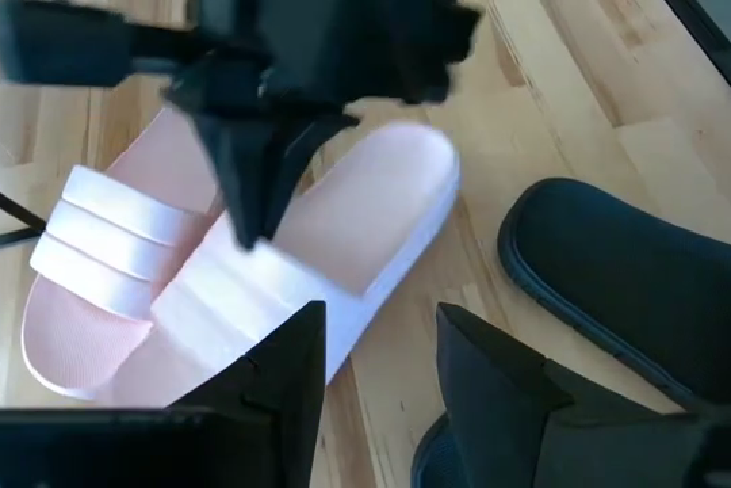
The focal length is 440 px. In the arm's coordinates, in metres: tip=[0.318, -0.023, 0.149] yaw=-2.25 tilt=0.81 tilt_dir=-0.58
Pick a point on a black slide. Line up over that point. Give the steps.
Black slide: pixel (662, 292)
Spot straight below the gripper: (397, 402)
Error right in the picture: about 0.148 m
Error up in the picture: about 0.052 m
Picture right, in the arm's axes = (cos(yaw), sin(yaw)) = (cos(-2.25), sin(-2.25)) = (-0.628, -0.778)
Picture up, in the arm's axes = (-sin(yaw), cos(yaw)) = (0.778, -0.628)
Move = error right * picture right + error up * picture up = 0.148 * (-0.628, -0.778) + 0.052 * (0.778, -0.628) = (-0.052, -0.148) m
Goal = tip + move = (0.318, -0.023) + (-0.052, -0.148) = (0.266, -0.171) m
Distance to move = sqrt((-0.052)^2 + (-0.148)^2) = 0.157 m
Already lined up (within 0.02 m)? 0.157 >= 0.02, so no
